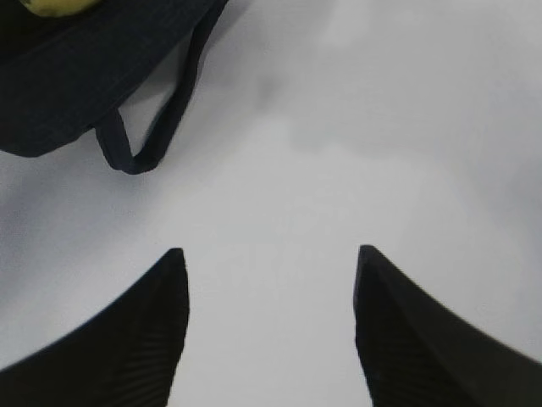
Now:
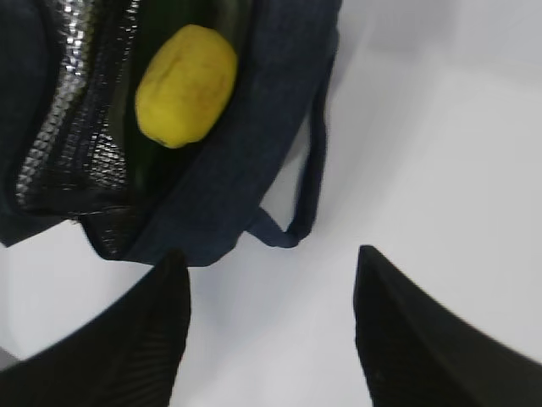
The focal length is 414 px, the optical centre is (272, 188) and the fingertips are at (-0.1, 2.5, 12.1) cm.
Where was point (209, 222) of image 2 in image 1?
[58, 99]
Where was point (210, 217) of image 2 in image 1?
[60, 98]
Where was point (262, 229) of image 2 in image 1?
[112, 137]
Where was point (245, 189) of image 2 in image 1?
[106, 79]
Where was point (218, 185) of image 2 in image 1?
[76, 67]
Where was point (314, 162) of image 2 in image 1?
[178, 101]
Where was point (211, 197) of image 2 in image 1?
[68, 74]
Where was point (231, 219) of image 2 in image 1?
[83, 105]
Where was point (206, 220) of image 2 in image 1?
[53, 100]
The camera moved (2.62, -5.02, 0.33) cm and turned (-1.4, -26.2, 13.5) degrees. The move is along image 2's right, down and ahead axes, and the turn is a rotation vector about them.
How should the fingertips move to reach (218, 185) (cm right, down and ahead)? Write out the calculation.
In image 1: (76, 67)
Lens distortion: small
With the camera's turn undone = (76, 67) rotated by (1.4, 26.2, -13.5) degrees = (255, 93)
Shift in y = 93 - 185 = -92 px
Pixels from centre = 93 - 188 = -95 px
Depth = (focal length × move down - pixels from centre × move ahead) / shift = (414 × (-5.02) - (-95) × 0.33) / (-92) = (-2078.28 - (-31.35)) / (-92) = -2046.93 / (-92) = 22.2 cm
Right of the camera = (x - centre x) × depth / focal length = (218 - 272) × 22.2 / 414 = -2.9 cm
Down from the camera = (y - centre y) × depth / focal length = (185 - 188) × 22.2 / 414 = -0.2 cm
Offset = (right, down, depth) - fingertips = (-2.9, -0.2, 22.2) - (-0.1, 2.5, 12.1) = (-2.8, -2.7, 10.1) cm
Would closing now pinch that exact spot? no
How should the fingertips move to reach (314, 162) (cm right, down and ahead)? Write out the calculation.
In image 1: (178, 101)
Lens distortion: small
With the camera's turn undone = (178, 101) rotated by (1.4, 26.2, -13.5) degrees = (350, 93)
Shift in y = 93 - 162 = -69 px
Pixels from centre = 93 - 188 = -95 px
Depth = (focal length × move down - pixels from centre × move ahead) / shift = (414 × (-5.02) - (-95) × 0.33) / (-69) = (-2078.28 - (-31.35)) / (-69) = -2046.93 / (-69) = 29.7 cm
Right of the camera = (x - centre x) × depth / focal length = (314 - 272) × 29.7 / 414 = 3.0 cm
Down from the camera = (y - centre y) × depth / focal length = (162 - 188) × 29.7 / 414 = -1.9 cm
Offset = (right, down, depth) - fingertips = (3.0, -1.9, 29.7) - (-0.1, 2.5, 12.1) = (3.1, -4.4, 17.6) cm
Would closing now pinch that exact spot? no
